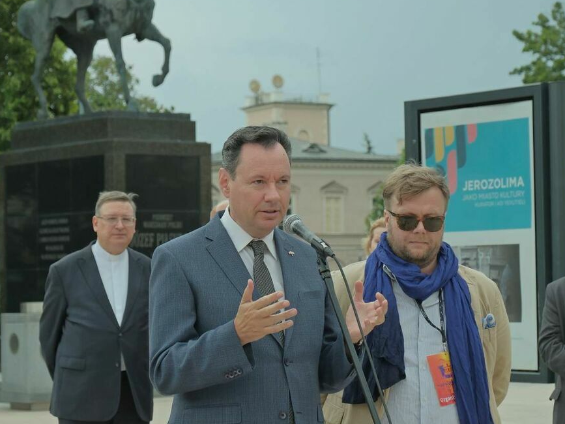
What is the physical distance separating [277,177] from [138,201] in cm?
1632

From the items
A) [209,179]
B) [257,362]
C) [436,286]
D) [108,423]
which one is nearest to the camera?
[257,362]

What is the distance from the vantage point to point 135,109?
21.5 metres

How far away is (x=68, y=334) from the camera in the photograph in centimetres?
829

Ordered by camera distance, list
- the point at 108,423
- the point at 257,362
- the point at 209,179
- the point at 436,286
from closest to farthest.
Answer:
the point at 257,362, the point at 436,286, the point at 108,423, the point at 209,179

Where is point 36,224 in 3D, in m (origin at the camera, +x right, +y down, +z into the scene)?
(-4.01, 0.20, 21.87)

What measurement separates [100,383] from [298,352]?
3874 mm

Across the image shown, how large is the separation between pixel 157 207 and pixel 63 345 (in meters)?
12.3

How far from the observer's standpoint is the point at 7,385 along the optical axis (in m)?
18.6

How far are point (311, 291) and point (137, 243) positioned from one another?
1575cm

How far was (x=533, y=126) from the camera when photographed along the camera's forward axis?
852 cm

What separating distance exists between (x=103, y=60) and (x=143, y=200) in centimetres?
4531

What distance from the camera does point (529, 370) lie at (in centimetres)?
863

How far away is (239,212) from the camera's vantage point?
175 inches

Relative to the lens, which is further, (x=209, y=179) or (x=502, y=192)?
(x=209, y=179)

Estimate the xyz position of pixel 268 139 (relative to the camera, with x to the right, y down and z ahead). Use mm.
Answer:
(-45, -240, 4424)

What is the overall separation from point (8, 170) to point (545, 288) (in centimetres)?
1563

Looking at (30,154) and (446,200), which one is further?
(30,154)

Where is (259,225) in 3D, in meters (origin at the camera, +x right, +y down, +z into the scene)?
(-0.08, 0.04, 4.39)

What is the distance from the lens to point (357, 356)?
4340 mm

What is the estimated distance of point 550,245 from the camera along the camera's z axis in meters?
8.56

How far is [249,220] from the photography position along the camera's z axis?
4425 mm

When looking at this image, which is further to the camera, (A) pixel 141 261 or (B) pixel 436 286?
(A) pixel 141 261
